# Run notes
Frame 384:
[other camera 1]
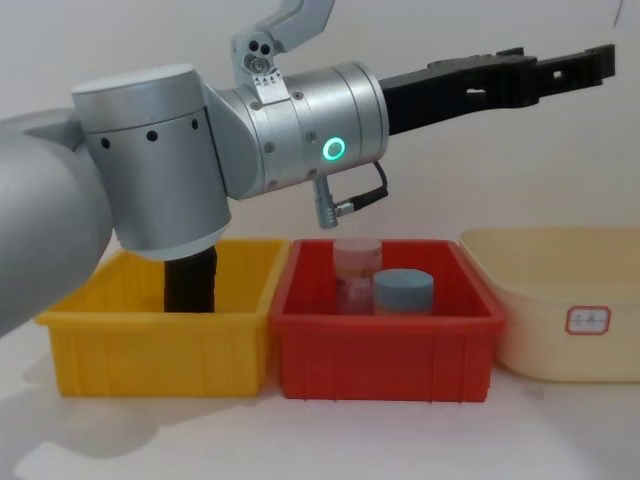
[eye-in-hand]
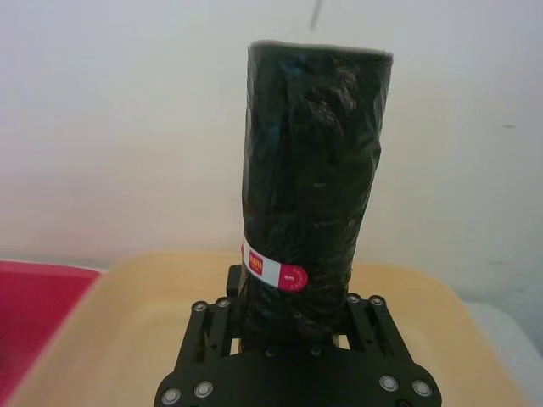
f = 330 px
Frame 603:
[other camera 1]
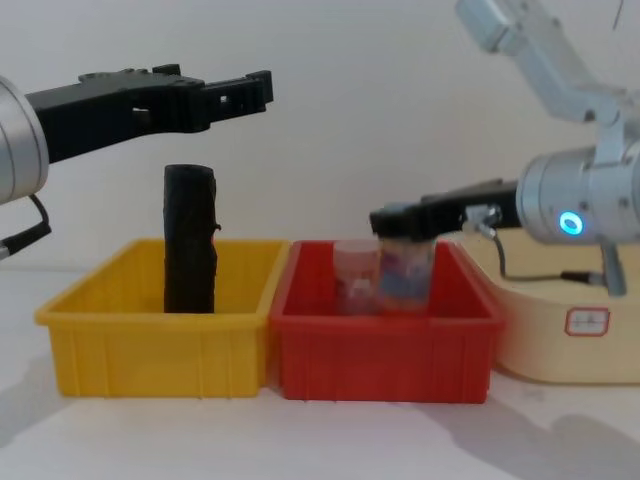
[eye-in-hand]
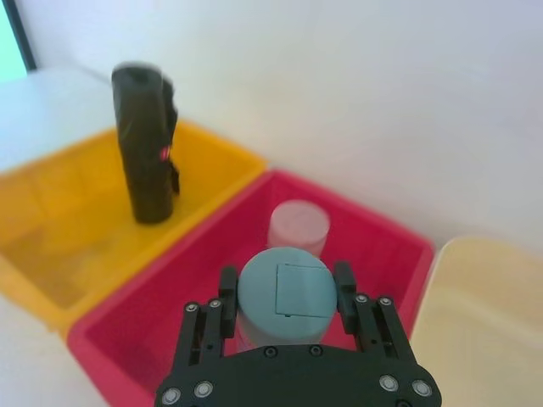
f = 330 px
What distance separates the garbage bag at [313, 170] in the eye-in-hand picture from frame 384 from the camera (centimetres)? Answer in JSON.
{"estimate_cm": 9.4}
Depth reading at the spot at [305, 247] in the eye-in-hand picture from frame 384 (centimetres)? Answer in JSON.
{"estimate_cm": 10.5}
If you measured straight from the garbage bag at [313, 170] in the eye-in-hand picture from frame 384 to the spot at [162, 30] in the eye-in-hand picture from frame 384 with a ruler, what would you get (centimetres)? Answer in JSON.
{"estimate_cm": 28.3}
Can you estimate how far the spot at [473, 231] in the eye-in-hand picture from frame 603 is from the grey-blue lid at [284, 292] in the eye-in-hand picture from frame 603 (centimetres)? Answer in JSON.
{"estimate_cm": 29.8}
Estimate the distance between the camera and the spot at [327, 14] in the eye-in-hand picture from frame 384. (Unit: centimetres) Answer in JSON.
{"estimate_cm": 28.9}
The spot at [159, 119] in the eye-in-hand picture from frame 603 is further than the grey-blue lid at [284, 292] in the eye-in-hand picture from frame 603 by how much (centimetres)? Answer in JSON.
{"estimate_cm": 12.9}
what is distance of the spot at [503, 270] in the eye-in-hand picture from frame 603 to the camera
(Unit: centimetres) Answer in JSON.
{"estimate_cm": 30.0}
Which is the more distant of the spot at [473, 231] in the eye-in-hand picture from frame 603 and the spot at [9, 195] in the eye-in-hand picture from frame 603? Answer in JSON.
{"estimate": "spot at [473, 231] in the eye-in-hand picture from frame 603"}
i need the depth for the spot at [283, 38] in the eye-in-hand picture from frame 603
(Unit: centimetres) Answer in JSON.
{"estimate_cm": 36.7}
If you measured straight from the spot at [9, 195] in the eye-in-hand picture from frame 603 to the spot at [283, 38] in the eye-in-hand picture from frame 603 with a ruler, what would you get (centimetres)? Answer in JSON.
{"estimate_cm": 31.5}
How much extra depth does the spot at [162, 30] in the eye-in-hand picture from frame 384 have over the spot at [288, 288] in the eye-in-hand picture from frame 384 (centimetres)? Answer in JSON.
{"estimate_cm": 19.3}
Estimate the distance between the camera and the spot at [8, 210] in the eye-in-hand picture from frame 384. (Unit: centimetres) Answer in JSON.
{"estimate_cm": 40.9}
